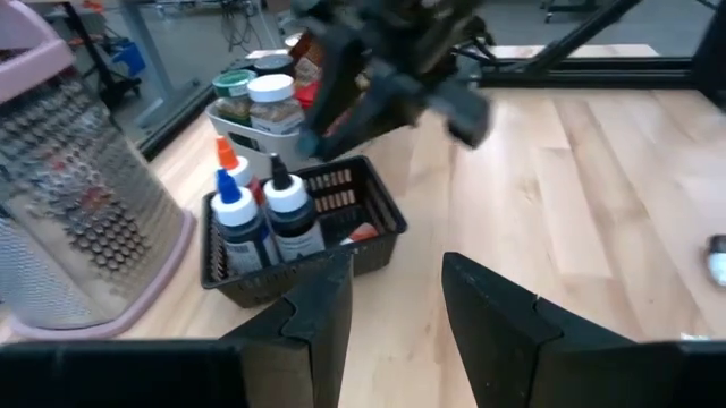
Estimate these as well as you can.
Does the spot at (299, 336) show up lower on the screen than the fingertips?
Yes.
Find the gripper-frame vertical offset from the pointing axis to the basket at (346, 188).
52 millimeters down.
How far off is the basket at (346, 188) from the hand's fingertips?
261 millimeters.
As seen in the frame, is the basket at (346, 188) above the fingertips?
Yes.
